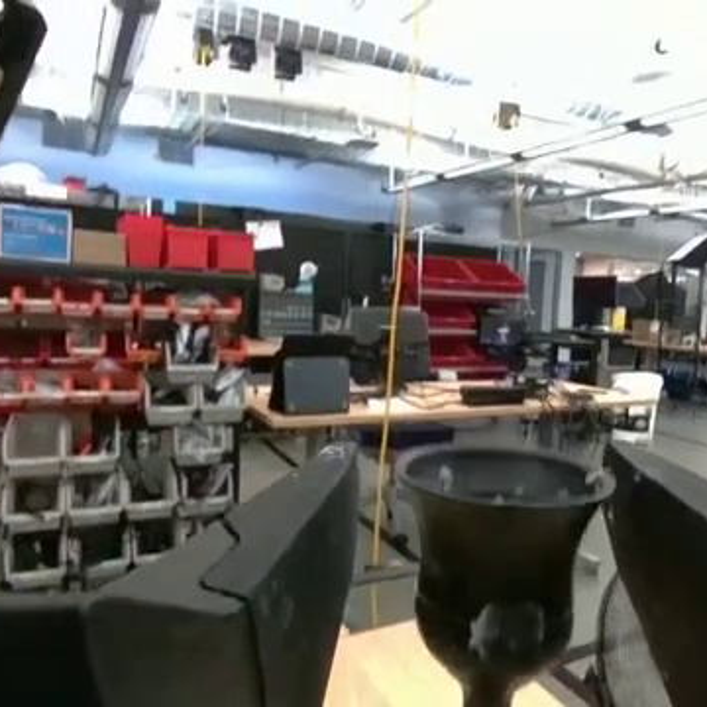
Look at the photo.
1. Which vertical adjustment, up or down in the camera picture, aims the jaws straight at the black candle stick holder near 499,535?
down
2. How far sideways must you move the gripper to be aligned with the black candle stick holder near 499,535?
0.4 centimetres right
